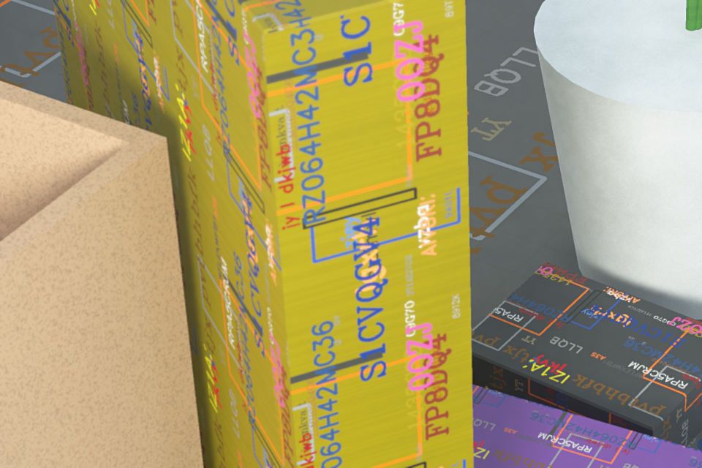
line length point 381,442 to point 470,23 (centimetres)	51.2
which nearer point 697,121 vs point 55,405	point 55,405
point 381,442 camera depth (centimetres)	60.6
point 519,308 depth from viewpoint (centimetres)	85.4
far object point 597,230 vs point 51,42	point 51,42
